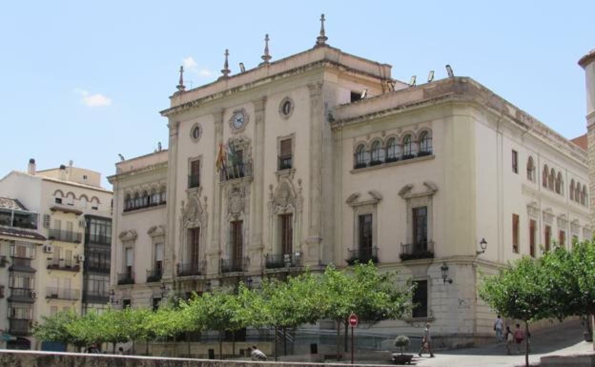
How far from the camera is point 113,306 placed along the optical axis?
180ft

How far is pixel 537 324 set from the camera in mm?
40688

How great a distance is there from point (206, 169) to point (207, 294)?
398 inches

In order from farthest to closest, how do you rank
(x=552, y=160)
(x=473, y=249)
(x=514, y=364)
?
(x=552, y=160) > (x=473, y=249) > (x=514, y=364)

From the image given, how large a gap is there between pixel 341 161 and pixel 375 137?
2214mm

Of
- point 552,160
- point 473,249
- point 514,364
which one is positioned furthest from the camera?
point 552,160

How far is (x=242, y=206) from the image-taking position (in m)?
46.0

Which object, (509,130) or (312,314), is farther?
(509,130)

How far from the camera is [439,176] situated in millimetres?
38625

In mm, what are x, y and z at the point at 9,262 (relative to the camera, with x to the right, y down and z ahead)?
(-20093, 5544, 66062)

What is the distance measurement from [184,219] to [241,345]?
9.01 m

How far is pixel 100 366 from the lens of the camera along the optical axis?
1065 cm

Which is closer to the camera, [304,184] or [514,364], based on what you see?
[514,364]

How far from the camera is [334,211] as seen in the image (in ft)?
139

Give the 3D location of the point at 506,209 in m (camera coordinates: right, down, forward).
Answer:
(8.97, 1.12, 40.59)

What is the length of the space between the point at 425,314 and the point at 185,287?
15.1 m

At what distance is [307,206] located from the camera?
140 feet

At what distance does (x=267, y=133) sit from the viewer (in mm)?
45469

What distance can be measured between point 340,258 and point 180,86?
16.0 metres

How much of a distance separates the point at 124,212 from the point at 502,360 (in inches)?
1191

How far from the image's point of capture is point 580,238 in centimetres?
4834

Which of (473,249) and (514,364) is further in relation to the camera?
(473,249)

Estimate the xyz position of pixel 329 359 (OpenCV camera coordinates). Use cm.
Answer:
(116, 642, 3456)
